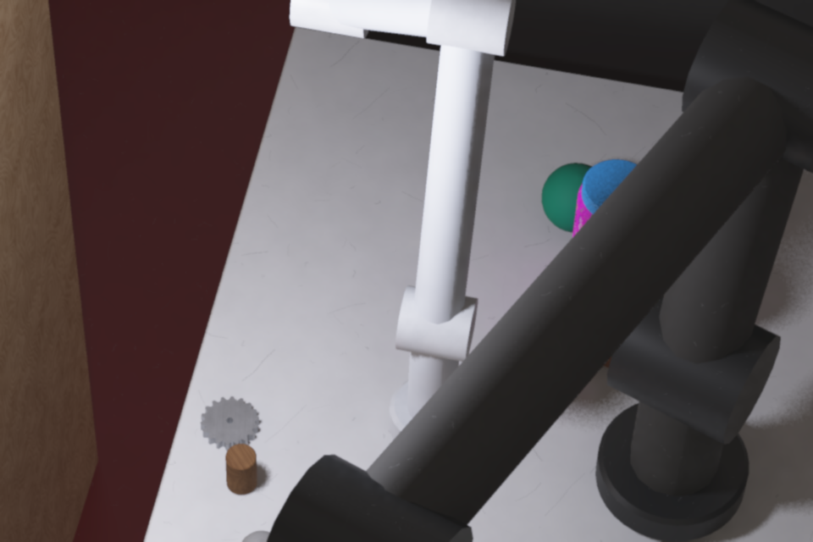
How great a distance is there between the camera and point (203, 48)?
3.976 metres

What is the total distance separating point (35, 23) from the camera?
9.220ft

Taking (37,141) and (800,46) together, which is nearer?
(800,46)

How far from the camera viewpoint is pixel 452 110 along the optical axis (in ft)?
7.231

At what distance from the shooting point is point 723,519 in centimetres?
243.7

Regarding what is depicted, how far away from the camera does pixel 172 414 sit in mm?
3602

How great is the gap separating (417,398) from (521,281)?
22.0cm

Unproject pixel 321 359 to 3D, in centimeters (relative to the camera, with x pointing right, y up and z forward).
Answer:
(-7.8, -8.2, 254.7)

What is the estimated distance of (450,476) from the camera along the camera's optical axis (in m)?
1.907

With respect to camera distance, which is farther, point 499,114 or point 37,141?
point 37,141

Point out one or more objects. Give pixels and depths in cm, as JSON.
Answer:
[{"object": "gear", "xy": [229, 423], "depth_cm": 250.2}]

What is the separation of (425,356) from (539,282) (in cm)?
39.5

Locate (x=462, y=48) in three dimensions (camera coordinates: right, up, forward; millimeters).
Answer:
(44, 174, 2164)

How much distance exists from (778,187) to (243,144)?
5.914 feet

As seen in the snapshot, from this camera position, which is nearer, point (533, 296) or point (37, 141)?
point (533, 296)

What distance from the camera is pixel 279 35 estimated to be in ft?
13.107

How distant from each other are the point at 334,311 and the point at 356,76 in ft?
0.944

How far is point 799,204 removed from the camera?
2672 millimetres
